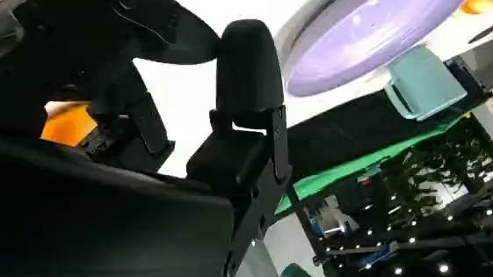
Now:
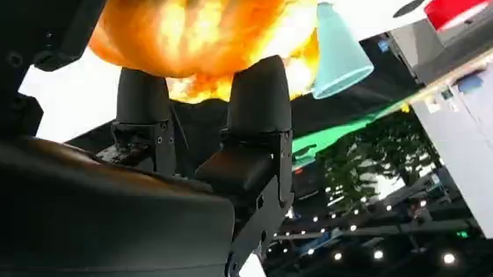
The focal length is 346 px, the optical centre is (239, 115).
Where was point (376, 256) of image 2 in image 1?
[441, 270]
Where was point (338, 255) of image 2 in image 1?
[399, 270]
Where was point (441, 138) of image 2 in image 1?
out of view
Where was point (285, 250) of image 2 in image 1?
[340, 265]
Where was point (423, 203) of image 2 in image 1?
[489, 212]
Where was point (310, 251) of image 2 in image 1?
[367, 266]
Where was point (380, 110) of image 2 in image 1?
[450, 121]
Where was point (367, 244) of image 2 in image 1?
[430, 257]
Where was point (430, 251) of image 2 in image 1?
out of view
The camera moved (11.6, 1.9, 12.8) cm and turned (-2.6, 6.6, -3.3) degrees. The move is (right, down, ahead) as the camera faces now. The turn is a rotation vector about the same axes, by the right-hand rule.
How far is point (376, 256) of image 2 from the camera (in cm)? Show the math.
Same point in image 1: (441, 270)
Lens distortion: small
Without the rotation = (441, 270) rotated by (2.6, -6.6, 3.3) degrees = (380, 253)
Parallax in x = 380 − 376 = 4 px, too small to triangulate
Depth ≈ 441.5 cm
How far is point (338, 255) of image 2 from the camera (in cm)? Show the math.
Same point in image 1: (399, 270)
Lens distortion: small
Without the rotation = (399, 270) rotated by (2.6, -6.6, 3.3) degrees = (342, 253)
Parallax in x = 342 − 338 = 4 px, too small to triangulate
Depth ≈ 464.0 cm
